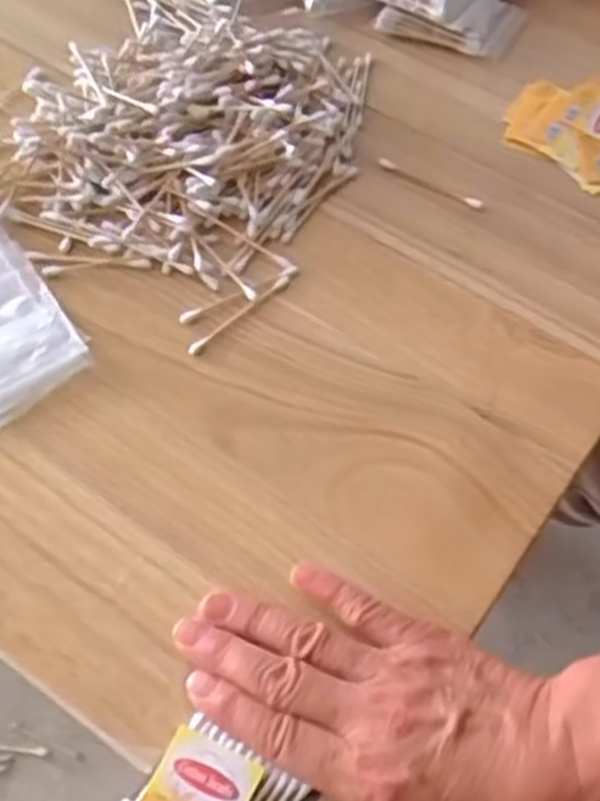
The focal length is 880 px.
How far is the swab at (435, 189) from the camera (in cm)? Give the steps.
Endpoints: (376, 161), (484, 208)
Real size ≈ 7.3 cm
Size in the image = √((484 - 376)² + (208 - 161)²) = 118 px
Depth = focal length · real size / size in the image = 880 · 7.3 / 118 = 54.4 cm
